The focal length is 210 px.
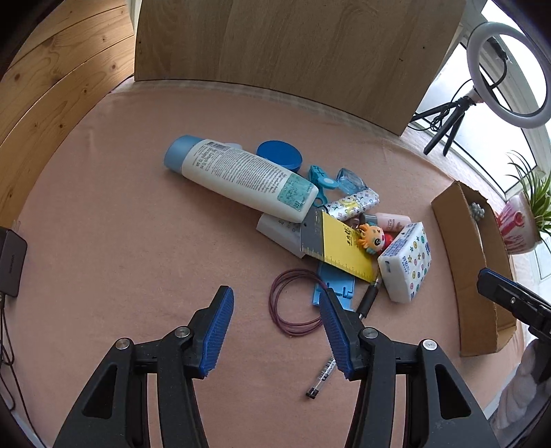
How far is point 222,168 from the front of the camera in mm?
156

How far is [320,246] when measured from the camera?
157 millimetres

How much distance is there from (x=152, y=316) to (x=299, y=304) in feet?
0.376

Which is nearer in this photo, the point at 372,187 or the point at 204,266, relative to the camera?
the point at 204,266

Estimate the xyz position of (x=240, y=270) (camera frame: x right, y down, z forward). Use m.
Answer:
(-0.028, 0.028, 0.162)

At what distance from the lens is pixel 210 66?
0.850 feet

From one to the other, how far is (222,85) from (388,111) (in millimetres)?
308

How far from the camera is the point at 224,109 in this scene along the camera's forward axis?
0.248 m

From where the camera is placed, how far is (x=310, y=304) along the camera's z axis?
164 millimetres

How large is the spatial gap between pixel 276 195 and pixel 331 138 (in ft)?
0.585

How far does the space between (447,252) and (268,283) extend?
0.876 ft

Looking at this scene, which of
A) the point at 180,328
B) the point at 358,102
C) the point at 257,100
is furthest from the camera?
the point at 358,102

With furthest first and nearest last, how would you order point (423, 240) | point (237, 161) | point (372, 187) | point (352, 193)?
point (372, 187) → point (352, 193) → point (423, 240) → point (237, 161)

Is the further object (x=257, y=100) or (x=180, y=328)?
(x=257, y=100)

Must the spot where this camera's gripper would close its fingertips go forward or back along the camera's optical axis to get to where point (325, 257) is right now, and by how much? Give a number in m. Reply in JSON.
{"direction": "forward", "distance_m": 0.025}

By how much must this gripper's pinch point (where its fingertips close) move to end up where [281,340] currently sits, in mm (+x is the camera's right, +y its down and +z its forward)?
(4, 46, 15)

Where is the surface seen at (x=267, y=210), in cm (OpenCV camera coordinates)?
(-0.7, -1.7, 15.2)

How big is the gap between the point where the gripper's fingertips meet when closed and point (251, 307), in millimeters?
35

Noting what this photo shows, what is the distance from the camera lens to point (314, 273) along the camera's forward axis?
172mm

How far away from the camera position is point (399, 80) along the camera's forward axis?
257mm

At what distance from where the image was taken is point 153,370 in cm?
6.0

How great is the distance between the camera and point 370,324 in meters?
0.167

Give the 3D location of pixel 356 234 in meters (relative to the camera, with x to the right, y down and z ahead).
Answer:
(0.078, 0.000, 0.197)

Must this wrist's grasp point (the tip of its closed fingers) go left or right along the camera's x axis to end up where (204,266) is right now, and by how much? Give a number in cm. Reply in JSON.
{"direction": "left", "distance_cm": 5.6}

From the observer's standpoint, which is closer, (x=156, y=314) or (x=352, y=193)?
(x=156, y=314)

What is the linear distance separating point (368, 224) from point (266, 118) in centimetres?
19.0

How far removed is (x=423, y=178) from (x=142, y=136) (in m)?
0.438
